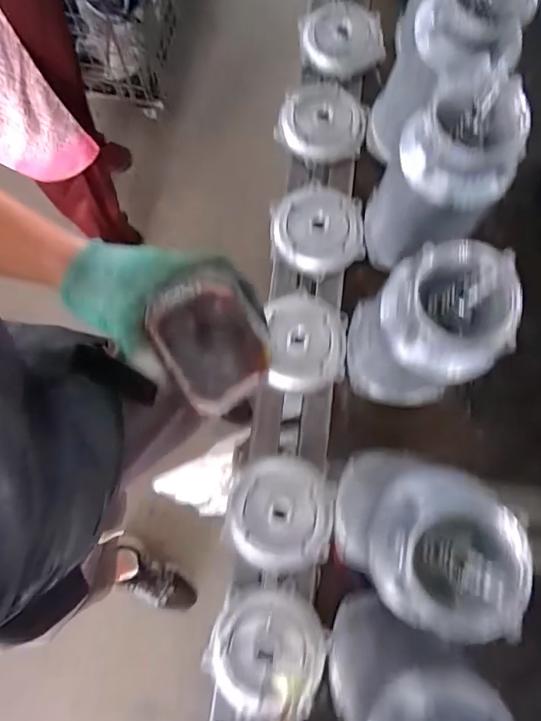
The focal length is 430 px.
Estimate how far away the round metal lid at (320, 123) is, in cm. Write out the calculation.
Edges: (275, 125), (366, 125)
Physical size ≈ 13.2 cm
Size in the image = 366 − 275 = 91 px
Depth = focal length × physical size ÷ size in the image = 430 × 13.2 ÷ 91 = 62.4 cm
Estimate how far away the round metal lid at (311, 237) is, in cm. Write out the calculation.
Edges: (317, 183), (317, 278)
Physical size ≈ 13.2 cm
Size in the image = 278 − 183 = 95 px
Depth = focal length × physical size ÷ size in the image = 430 × 13.2 ÷ 95 = 59.7 cm
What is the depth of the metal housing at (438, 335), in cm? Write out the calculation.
Edges: (350, 322), (519, 322)
Physical size ≈ 17.6 cm
Size in the image = 519 − 350 = 169 px
Depth = focal length × physical size ÷ size in the image = 430 × 17.6 ÷ 169 = 44.8 cm
